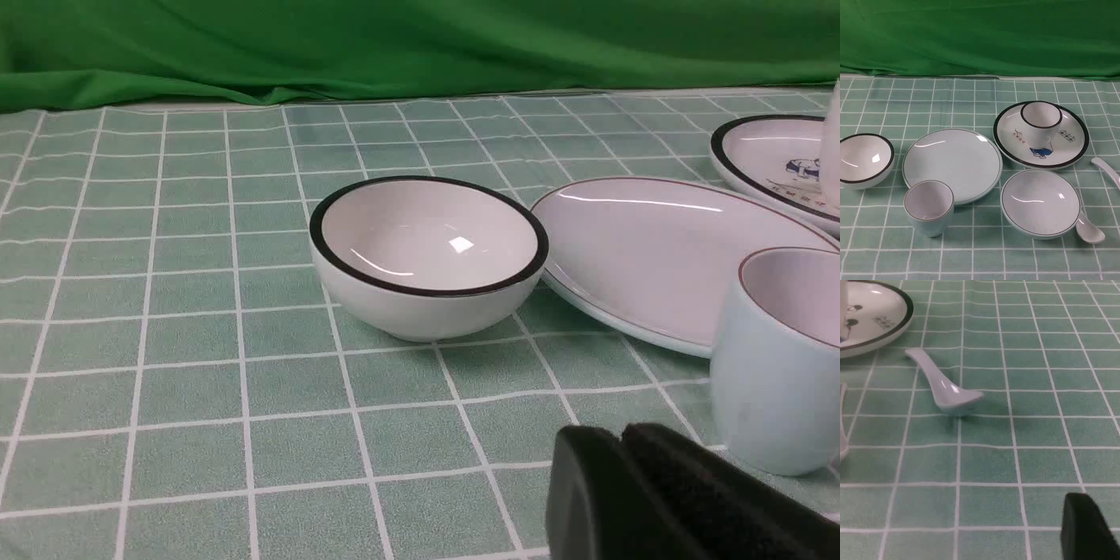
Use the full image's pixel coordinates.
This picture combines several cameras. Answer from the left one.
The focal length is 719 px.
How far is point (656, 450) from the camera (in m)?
0.104
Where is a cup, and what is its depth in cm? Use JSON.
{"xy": [777, 360], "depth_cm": 25.6}
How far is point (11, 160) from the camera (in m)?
0.507
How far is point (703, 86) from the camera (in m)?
0.669
